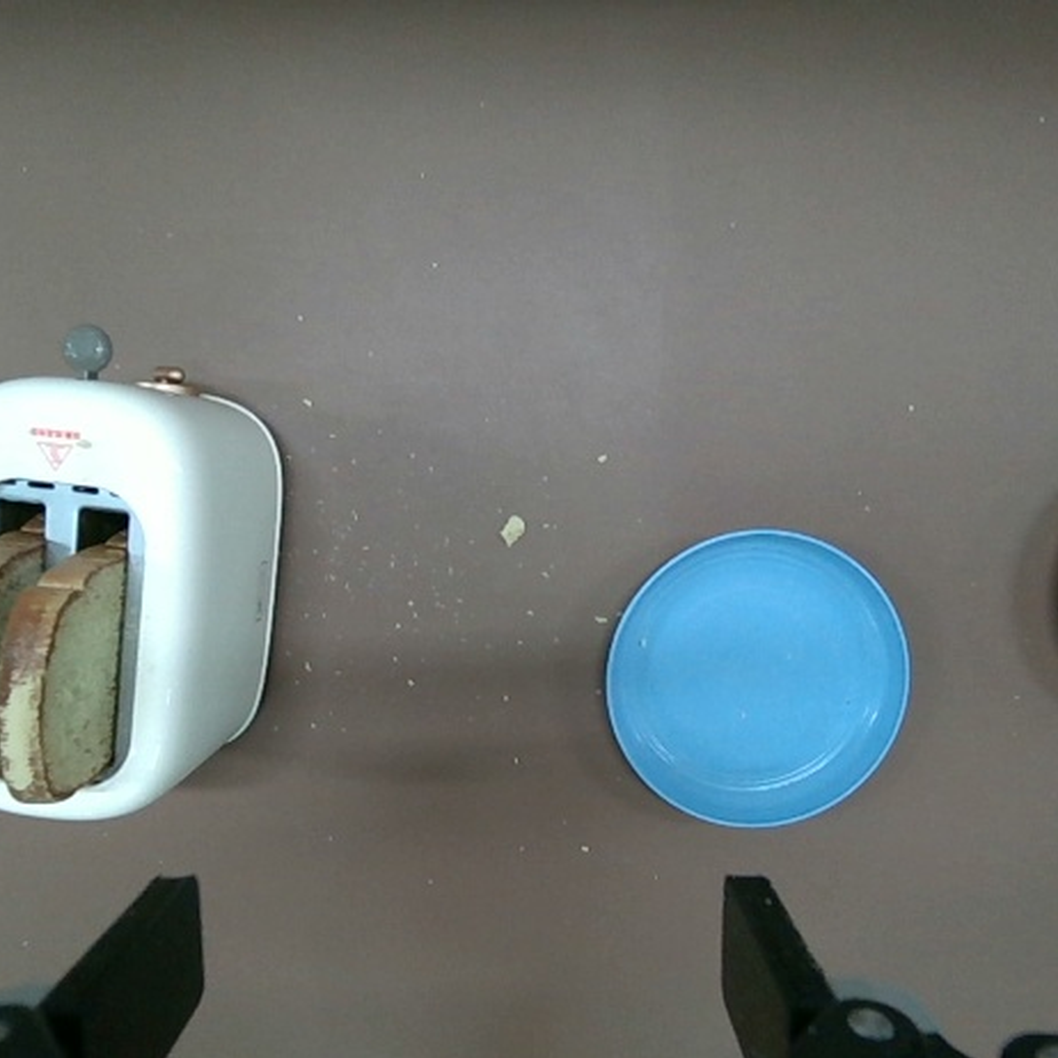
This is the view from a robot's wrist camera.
Q: Would the toaster survive a crop that discards the left half of the image?
A: no
Q: If you guide a person sharing the camera's view toward the toaster by clock directions, with 12 straight ahead, is it closer to 3 o'clock or 9 o'clock?
A: 9 o'clock
Q: If the photo were rotated a quarter turn counterclockwise, would the blue plate located at (759,658) end up nearer the bottom or top?
A: top
